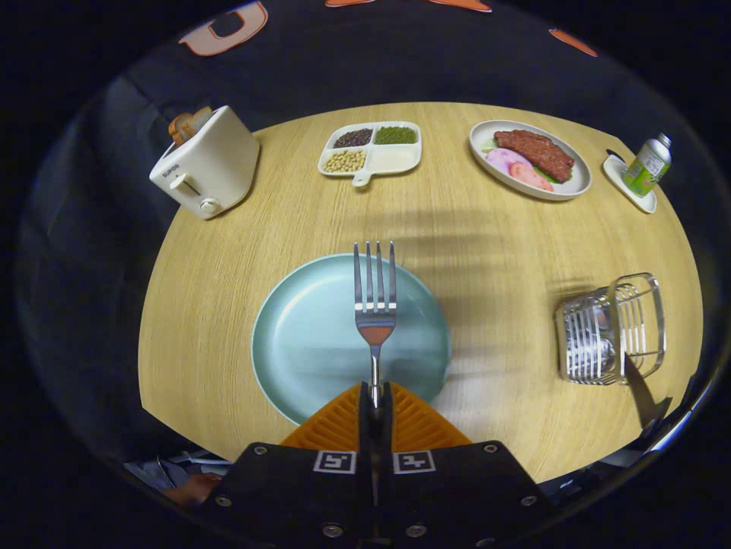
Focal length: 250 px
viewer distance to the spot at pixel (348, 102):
53.9 centimeters
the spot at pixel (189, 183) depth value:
30.9 centimeters
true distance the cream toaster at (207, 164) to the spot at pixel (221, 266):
19.7 centimeters
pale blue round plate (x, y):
(310, 343)
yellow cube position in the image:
no yellow cube in view
